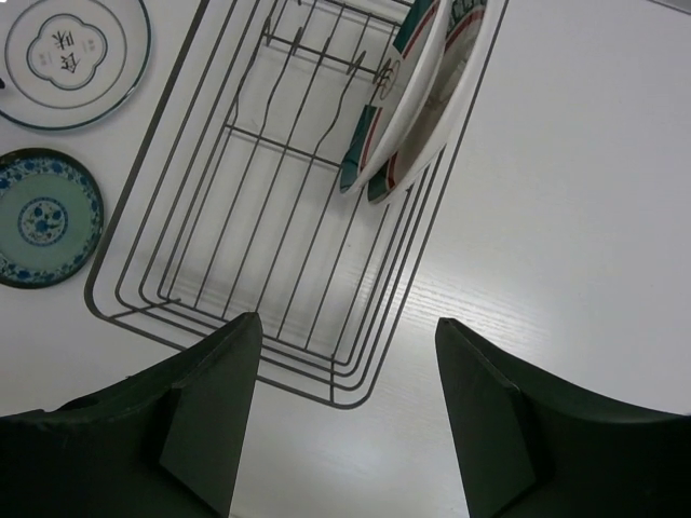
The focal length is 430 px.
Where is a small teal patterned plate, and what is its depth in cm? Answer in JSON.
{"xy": [51, 204], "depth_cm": 45.6}
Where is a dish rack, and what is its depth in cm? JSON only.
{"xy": [233, 221], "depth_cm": 46.0}
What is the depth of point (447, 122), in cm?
29.5
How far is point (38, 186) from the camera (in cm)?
45.7
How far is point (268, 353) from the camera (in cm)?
44.9
